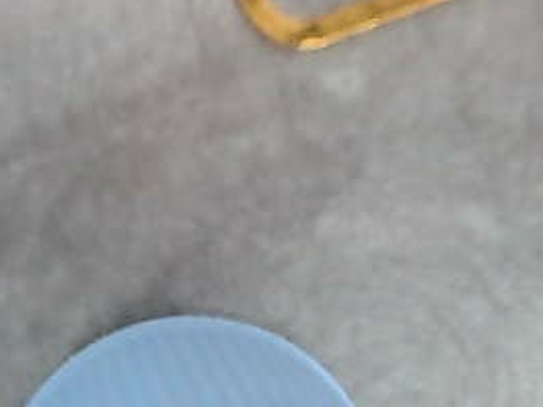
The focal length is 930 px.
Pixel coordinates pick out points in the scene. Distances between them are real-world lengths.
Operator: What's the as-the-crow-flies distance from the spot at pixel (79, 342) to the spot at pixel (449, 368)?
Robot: The straight-line distance between the spot at pixel (79, 342) and the spot at pixel (449, 368) is 8.5 centimetres.
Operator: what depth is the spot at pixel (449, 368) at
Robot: The depth of the spot at pixel (449, 368) is 21.7 centimetres.
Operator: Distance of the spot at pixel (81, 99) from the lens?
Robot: The spot at pixel (81, 99) appears at a camera distance of 20.5 centimetres.
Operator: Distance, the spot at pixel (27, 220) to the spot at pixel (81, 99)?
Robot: The distance separating the spot at pixel (27, 220) and the spot at pixel (81, 99) is roughly 2.9 centimetres.
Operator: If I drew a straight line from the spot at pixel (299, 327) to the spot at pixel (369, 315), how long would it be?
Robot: Going straight from the spot at pixel (299, 327) to the spot at pixel (369, 315) covers 1.7 centimetres.
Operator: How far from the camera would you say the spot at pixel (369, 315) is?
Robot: The distance from the camera to the spot at pixel (369, 315) comes out to 21.4 centimetres.
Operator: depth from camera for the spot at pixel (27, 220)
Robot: Looking through the camera, the spot at pixel (27, 220) is about 20.2 centimetres away.
